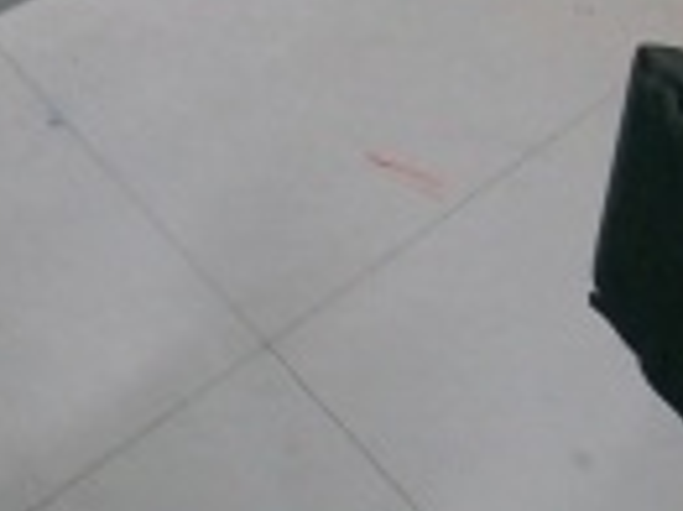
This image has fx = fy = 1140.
**Question:** What's the front-to-back distance from the point at (x=226, y=456) to the point at (x=565, y=273), relative to the camera?
A) 5 centimetres
B) 3 centimetres
**Answer:** B

**Question:** Report the depth value at the point at (x=49, y=59).
A) 10 centimetres
B) 18 centimetres
C) 35 centimetres
**Answer:** B

**Question:** Is the distance from the camera to the point at (x=550, y=106) smaller than the distance from the camera to the point at (x=153, y=404)?
A) No
B) Yes
**Answer:** A

**Question:** What's the depth of the point at (x=555, y=200) in this frame?
A) 10 centimetres
B) 5 centimetres
C) 2 centimetres
D) 20 centimetres
**Answer:** D

